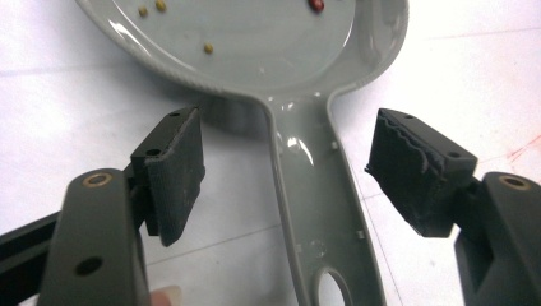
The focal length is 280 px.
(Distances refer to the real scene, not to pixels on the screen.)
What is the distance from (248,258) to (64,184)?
0.081m

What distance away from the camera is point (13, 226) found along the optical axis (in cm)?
10.3

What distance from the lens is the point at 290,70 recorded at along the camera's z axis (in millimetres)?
159

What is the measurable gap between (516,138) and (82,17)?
0.269m

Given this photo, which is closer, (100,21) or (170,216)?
(170,216)

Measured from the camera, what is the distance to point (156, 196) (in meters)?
0.074

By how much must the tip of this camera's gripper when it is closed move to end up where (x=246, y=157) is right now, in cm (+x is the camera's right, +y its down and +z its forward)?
(-1.6, 0.7, 2.6)

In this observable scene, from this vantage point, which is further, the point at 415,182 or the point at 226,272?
the point at 226,272

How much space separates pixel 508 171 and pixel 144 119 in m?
0.215

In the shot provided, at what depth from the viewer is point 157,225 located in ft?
0.257

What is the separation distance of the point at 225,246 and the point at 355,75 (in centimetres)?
11.4

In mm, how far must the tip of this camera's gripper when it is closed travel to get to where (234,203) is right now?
39

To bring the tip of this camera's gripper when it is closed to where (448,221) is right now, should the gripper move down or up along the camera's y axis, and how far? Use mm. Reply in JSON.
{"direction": "down", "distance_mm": 24}

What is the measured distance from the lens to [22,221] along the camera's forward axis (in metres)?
0.104

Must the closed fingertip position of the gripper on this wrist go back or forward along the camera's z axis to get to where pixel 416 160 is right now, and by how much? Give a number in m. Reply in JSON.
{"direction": "back", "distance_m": 0.028}

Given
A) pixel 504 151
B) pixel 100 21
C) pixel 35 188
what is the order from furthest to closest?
1. pixel 504 151
2. pixel 100 21
3. pixel 35 188

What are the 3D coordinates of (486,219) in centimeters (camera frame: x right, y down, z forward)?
(4.8, 1.5, 6.1)

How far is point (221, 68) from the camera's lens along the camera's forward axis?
0.482 ft

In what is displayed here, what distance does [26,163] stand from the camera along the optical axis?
11.0cm

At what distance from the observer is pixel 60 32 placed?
13.1cm

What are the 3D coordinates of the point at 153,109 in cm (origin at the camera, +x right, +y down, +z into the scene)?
(-5.5, -2.1, 13.1)

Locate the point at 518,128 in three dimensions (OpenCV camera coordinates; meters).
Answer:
(0.170, -0.017, 0.188)

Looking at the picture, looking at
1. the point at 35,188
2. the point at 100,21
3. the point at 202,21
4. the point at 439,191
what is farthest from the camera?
the point at 202,21

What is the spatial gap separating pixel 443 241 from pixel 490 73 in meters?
0.136

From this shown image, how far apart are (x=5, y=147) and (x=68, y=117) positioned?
2.4cm

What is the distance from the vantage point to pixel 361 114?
160 mm

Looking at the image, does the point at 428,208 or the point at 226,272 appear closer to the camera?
the point at 428,208
